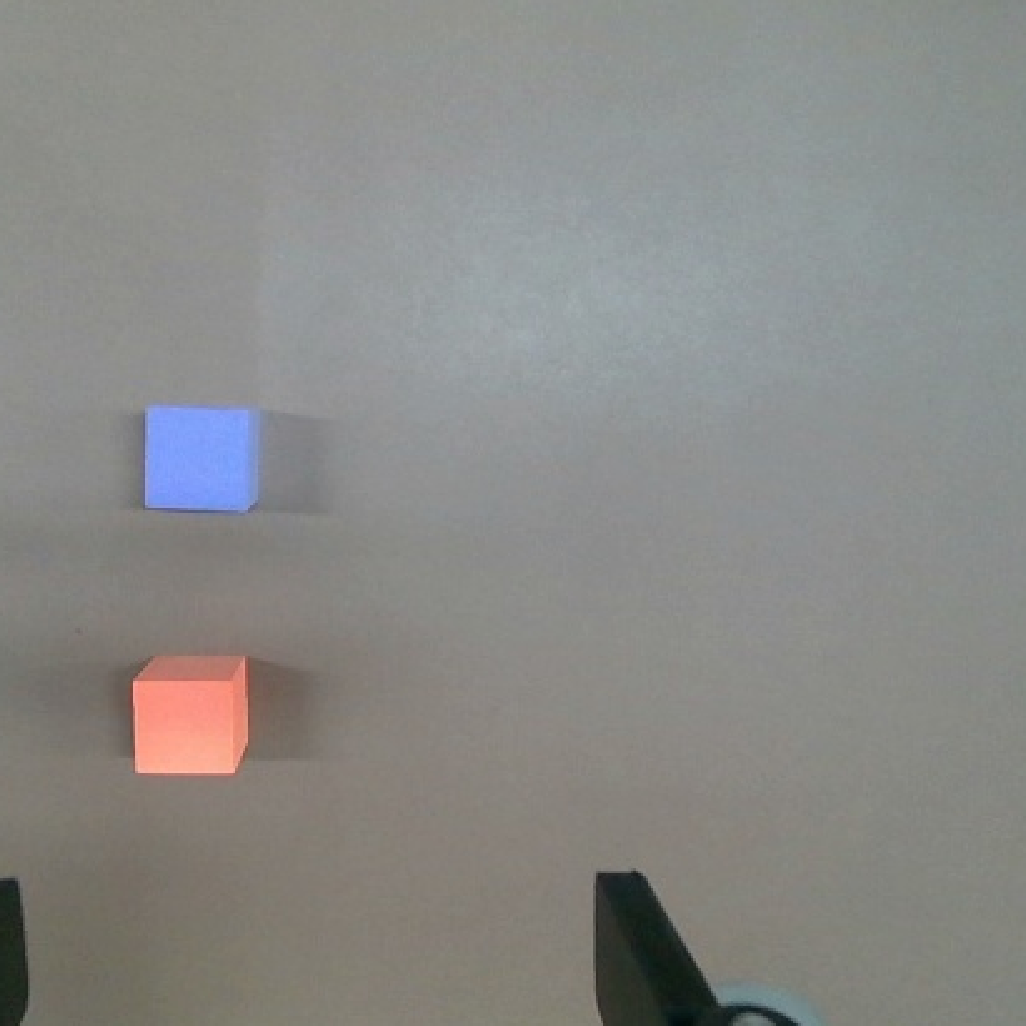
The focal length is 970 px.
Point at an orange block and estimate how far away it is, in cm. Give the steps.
Location: (186, 696)
Edges: (190, 656), (190, 772)
Apparent size = 772 − 656 = 116 px
True size ≈ 7.3 cm
Depth = focal length × true size / apparent size = 970 × 7.3 / 116 = 61.0 cm
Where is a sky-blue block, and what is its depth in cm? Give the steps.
Location: (203, 449)
Edges: (146, 459), (259, 459)
Apparent size = 259 − 146 = 113 px
True size ≈ 6.6 cm
Depth = focal length × true size / apparent size = 970 × 6.6 / 113 = 56.7 cm
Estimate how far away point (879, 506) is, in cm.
62.0
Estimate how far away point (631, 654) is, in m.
0.640
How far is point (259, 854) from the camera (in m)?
0.670
